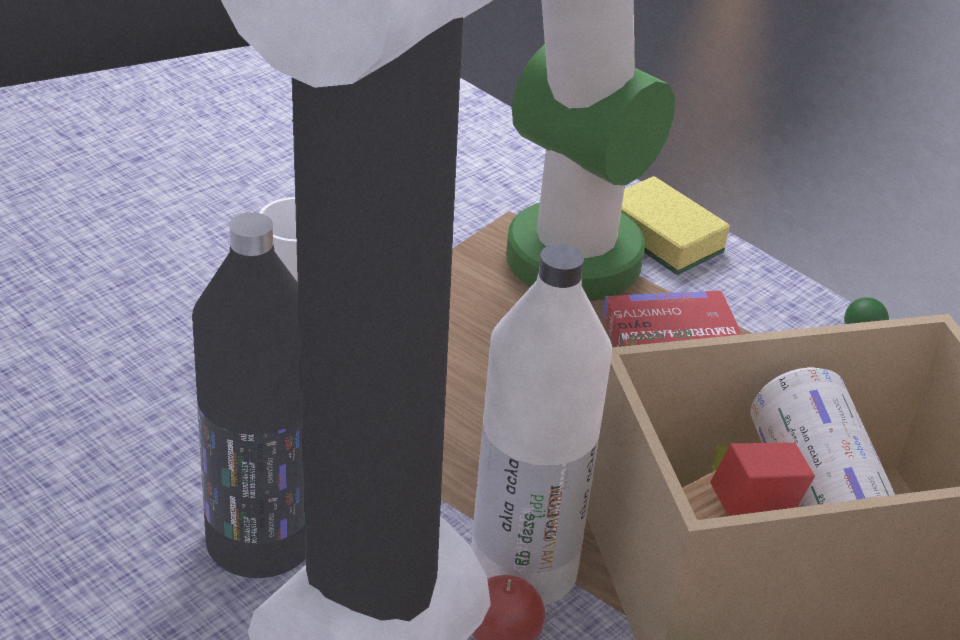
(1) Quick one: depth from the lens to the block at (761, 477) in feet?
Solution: about 3.7ft
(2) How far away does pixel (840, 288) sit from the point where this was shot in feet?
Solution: about 9.0ft
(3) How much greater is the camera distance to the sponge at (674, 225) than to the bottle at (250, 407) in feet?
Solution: about 1.6ft
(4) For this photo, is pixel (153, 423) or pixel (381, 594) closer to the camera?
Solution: pixel (381, 594)
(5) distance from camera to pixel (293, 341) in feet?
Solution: about 3.6ft
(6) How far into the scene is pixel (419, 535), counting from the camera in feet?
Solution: about 3.0ft
